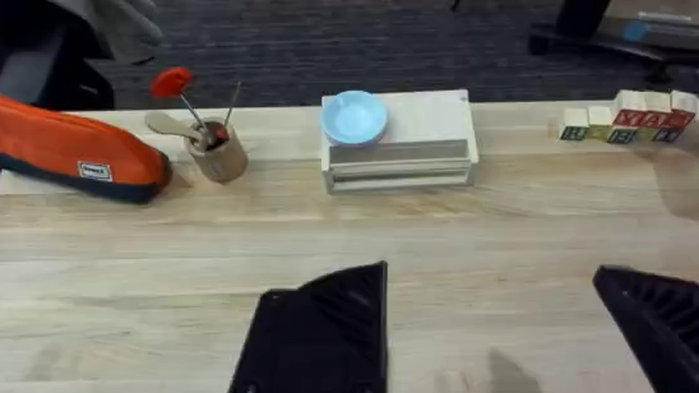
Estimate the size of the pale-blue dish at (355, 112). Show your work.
Physical size ≈ 7.8 cm
Edge pixels: (322, 118), (387, 118)
Size in the image = 387 - 322 = 65 px
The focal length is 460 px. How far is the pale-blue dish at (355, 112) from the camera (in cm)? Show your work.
Depth = focal length · physical size / size in the image = 460 · 7.8 / 65 = 55.2 cm
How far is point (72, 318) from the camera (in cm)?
52.3
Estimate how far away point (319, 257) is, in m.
0.553
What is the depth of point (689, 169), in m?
0.600
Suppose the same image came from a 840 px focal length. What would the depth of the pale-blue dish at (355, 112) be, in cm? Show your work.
Depth = focal length · physical size / size in the image = 840 · 7.8 / 65 = 100.8 cm
